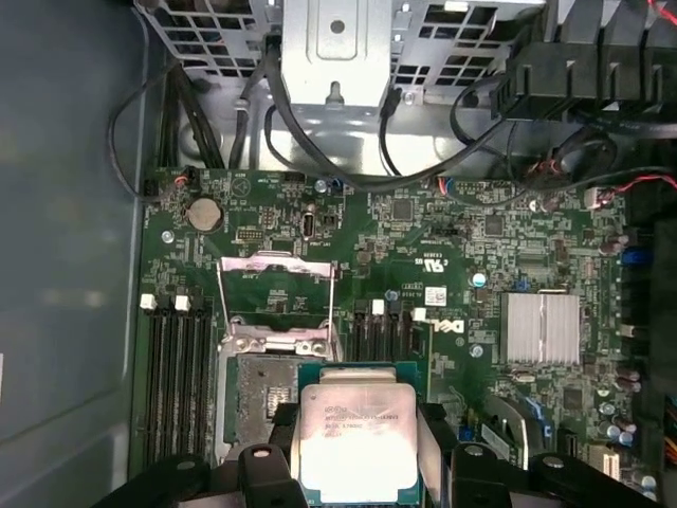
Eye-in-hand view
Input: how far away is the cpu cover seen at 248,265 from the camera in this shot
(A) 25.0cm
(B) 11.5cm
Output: (A) 25.0cm
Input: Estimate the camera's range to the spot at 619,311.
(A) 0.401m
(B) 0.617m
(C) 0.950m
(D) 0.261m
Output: (D) 0.261m
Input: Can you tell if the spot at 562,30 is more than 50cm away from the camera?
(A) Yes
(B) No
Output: (B) No
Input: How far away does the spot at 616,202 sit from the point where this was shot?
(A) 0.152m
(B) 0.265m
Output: (B) 0.265m
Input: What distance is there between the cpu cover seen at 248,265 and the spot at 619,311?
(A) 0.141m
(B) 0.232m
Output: (B) 0.232m
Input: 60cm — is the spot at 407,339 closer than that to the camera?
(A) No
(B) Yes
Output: (B) Yes
